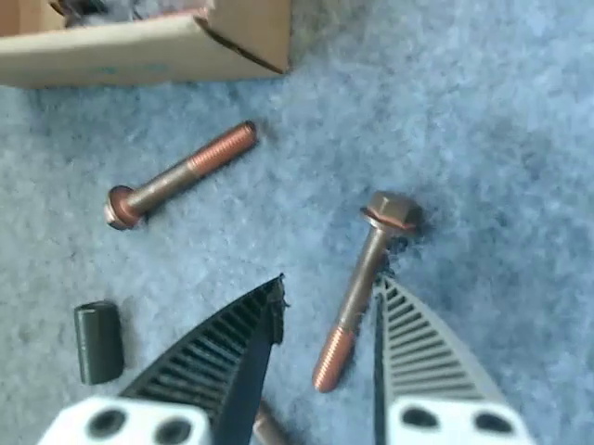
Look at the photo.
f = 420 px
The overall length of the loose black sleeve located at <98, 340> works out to 3.6 centimetres.
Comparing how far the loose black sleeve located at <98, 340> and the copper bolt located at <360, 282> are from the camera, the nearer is the copper bolt.
